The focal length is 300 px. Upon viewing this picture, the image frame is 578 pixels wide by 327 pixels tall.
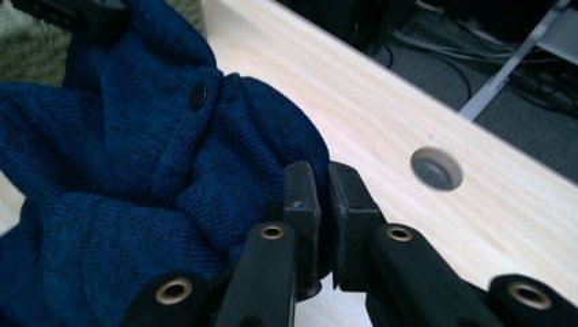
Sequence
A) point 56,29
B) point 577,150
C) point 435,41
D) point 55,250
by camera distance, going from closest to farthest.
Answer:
point 55,250
point 56,29
point 577,150
point 435,41

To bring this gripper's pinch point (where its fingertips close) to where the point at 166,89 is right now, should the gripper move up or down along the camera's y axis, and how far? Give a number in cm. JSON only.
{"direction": "up", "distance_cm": 3.6}

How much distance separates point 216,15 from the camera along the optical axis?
1.292 ft

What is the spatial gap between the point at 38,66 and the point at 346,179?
0.30m

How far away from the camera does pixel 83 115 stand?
115 mm

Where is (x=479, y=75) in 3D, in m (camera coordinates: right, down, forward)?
(0.955, -0.440, 1.474)

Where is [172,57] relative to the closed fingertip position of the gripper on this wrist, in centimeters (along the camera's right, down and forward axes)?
(-5.6, -5.0, 0.8)

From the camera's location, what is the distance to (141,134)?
0.11 metres

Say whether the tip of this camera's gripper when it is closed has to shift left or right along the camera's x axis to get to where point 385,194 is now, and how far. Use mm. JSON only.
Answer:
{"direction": "right", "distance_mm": 75}

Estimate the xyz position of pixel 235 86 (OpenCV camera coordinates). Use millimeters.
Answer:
(-19, -28, 107)

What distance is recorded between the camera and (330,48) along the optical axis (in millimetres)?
372

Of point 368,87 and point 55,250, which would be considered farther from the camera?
point 368,87

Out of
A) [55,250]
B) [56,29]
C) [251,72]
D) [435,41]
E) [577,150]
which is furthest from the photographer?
[435,41]

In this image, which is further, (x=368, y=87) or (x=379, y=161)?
(x=368, y=87)

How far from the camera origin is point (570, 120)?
133.8 centimetres

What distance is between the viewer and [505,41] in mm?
1631

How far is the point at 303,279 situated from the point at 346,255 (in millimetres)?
13

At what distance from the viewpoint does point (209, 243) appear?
0.295ft

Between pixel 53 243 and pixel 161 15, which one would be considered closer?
pixel 53 243

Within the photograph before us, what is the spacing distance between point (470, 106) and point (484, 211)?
1253 mm

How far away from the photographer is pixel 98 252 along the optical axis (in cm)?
8.6

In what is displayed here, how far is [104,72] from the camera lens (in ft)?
0.42

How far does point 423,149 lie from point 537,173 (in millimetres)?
110

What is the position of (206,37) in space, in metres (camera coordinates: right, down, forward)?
(-0.099, -0.152, 0.357)

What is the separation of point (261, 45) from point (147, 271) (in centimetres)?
33.0

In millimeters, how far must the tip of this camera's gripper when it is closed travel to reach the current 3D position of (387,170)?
179

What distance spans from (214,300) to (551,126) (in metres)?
1.74
